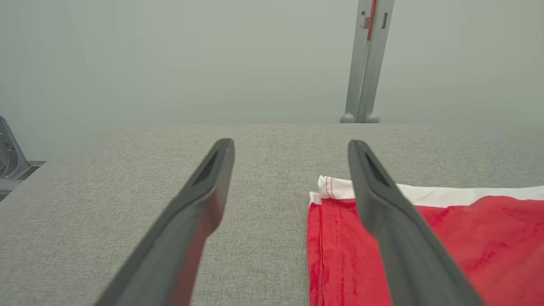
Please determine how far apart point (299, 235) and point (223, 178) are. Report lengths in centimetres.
approximately 20cm
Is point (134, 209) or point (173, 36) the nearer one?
point (134, 209)
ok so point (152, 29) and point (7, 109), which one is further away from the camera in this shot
point (7, 109)
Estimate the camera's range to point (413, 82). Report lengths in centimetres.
approximately 71cm
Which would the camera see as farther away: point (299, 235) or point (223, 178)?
point (299, 235)
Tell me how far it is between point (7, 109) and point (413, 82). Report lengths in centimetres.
approximately 112cm
